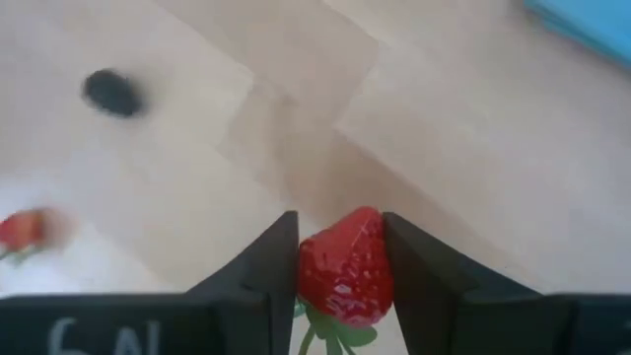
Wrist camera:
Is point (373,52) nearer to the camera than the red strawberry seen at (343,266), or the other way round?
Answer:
The red strawberry seen at (343,266) is the nearer one.
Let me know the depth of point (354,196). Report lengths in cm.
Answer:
Close to 16.8 centimetres.
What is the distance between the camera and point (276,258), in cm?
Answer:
It's 7.3 centimetres away.
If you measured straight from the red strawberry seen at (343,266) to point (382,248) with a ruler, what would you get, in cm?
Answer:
About 1.4 centimetres, straight-line.
